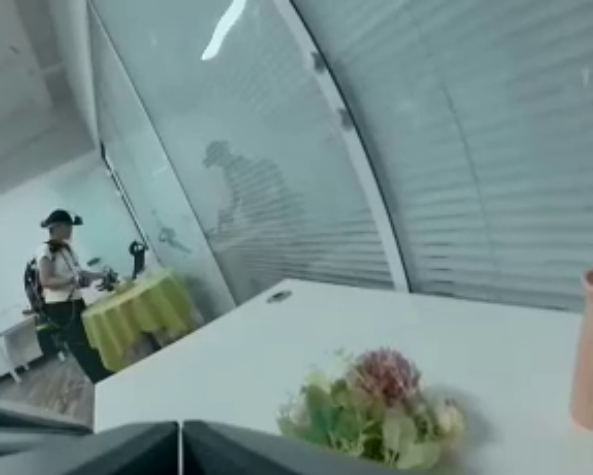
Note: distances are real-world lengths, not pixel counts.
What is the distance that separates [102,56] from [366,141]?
175.5 centimetres

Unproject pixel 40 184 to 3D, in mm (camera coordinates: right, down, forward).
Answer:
(-2993, -734, 2879)

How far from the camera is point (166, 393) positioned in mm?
488

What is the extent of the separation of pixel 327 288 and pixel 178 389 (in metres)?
0.400

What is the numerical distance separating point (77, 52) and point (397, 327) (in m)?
2.652

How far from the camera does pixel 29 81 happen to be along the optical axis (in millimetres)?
2399

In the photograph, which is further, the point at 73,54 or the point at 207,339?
the point at 73,54

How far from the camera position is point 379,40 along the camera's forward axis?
43.2 centimetres

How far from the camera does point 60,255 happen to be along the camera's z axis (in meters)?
1.632

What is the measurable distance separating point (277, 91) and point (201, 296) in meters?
1.818

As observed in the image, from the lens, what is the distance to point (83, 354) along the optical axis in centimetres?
173.0

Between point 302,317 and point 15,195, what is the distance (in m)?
3.966

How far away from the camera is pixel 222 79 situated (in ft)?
2.522

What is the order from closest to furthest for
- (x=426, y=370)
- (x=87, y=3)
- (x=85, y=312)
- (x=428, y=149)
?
(x=426, y=370)
(x=428, y=149)
(x=87, y=3)
(x=85, y=312)

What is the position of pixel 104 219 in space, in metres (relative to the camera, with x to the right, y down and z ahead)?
(-2.231, -0.253, 3.207)

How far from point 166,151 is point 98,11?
0.840 meters

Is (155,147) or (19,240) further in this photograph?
(19,240)

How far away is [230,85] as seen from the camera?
753 millimetres

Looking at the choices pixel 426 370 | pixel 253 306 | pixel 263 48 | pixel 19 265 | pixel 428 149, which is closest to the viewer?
pixel 426 370

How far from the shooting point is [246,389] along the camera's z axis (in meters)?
0.452

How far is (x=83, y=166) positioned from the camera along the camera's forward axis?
10.387 feet

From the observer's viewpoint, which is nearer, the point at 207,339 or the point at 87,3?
the point at 207,339

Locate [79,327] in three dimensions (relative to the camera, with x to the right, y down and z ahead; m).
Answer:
(-1.467, 0.630, 1.736)
